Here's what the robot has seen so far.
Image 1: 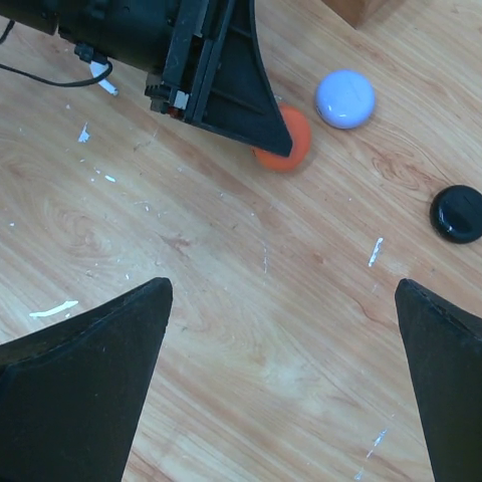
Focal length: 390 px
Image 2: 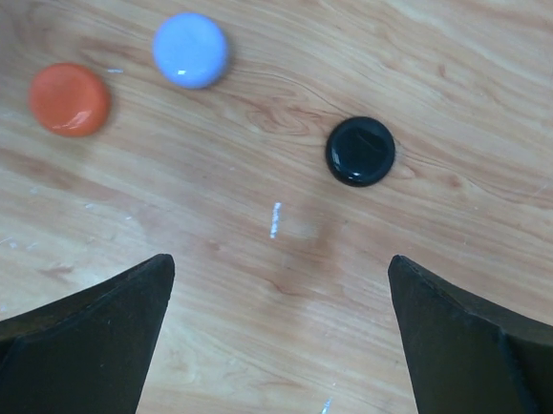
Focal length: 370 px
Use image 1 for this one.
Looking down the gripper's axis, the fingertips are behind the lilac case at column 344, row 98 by 8.3 inches.
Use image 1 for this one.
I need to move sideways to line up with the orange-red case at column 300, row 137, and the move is 0.3 inches to the right.
